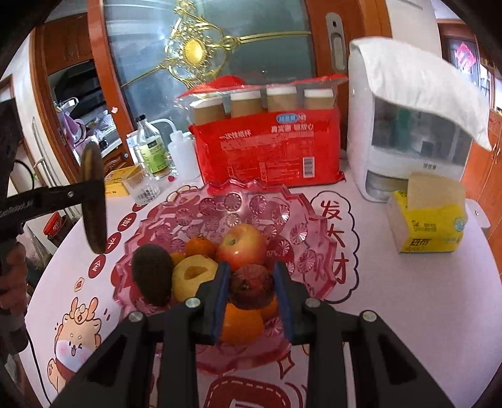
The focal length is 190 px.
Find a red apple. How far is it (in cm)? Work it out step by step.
Location: (241, 244)
Edge pixels: (224, 235), (265, 261)
Span in pixels = √((265 - 224)² + (261 - 235)²) = 49 px
Real span ≈ 6.0 cm
Distance = focal length × real span / span in pixels = 190 × 6.0 / 49 = 23.3 cm
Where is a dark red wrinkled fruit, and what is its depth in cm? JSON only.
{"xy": [251, 287], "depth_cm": 10.8}
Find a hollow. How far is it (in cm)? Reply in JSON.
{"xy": [194, 276], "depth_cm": 19.8}
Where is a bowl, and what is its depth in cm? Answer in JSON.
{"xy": [301, 219], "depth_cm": 24.0}
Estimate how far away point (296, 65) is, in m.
0.34
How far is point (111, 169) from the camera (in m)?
1.19
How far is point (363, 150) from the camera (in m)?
0.26
